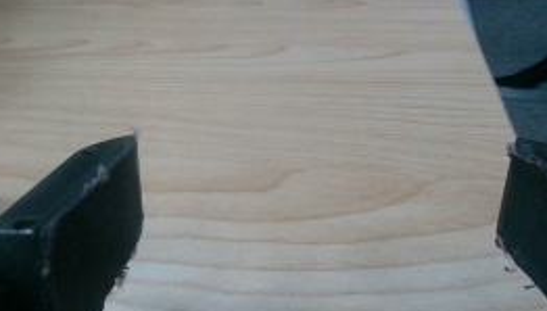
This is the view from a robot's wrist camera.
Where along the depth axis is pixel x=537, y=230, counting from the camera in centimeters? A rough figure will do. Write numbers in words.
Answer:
Eight centimetres
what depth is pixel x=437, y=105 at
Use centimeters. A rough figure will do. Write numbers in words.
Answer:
Twenty-one centimetres
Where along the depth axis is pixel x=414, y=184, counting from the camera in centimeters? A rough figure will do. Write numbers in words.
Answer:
Seventeen centimetres
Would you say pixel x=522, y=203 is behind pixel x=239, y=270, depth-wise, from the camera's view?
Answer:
No
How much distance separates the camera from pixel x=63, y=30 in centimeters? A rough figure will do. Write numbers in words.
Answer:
Twenty-eight centimetres
